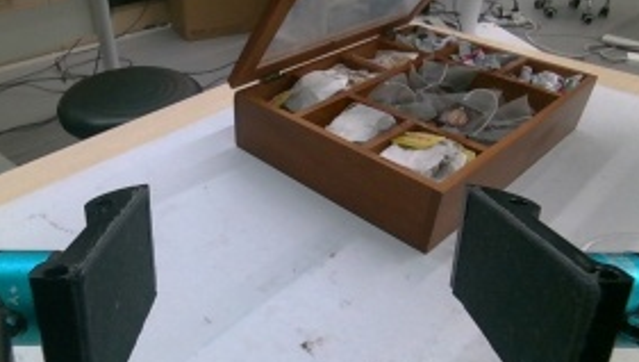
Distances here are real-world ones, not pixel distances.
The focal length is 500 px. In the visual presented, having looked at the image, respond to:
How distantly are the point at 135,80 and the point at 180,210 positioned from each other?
844mm

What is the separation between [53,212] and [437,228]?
271mm

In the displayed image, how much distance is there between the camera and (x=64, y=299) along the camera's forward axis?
0.069m

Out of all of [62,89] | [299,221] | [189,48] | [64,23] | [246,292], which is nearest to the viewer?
[246,292]

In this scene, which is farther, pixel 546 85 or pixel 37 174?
pixel 546 85

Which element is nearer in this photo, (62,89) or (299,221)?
(299,221)

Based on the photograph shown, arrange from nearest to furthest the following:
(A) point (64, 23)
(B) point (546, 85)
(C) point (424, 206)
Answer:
(C) point (424, 206), (B) point (546, 85), (A) point (64, 23)

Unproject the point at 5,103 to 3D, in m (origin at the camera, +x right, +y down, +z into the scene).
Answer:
(-1.298, -0.324, 1.921)

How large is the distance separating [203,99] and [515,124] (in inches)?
11.89

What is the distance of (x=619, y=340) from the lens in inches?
3.21

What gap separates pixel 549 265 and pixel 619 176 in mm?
403

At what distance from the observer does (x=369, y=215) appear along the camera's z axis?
352 mm

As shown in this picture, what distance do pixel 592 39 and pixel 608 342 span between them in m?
3.048

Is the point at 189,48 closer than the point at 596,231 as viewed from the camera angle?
No

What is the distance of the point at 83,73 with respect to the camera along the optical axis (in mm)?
2194

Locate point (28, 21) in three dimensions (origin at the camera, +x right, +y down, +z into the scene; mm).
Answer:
(-981, -539, 1589)

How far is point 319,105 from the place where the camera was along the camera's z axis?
0.393 meters

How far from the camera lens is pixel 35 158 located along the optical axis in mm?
1604

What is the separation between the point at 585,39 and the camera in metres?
2.720

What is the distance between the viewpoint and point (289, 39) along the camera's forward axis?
404 millimetres

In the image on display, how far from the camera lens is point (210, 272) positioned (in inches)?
12.03

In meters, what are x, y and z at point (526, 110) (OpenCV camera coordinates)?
(0.163, -0.055, 0.420)

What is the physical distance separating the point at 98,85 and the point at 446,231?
964 millimetres
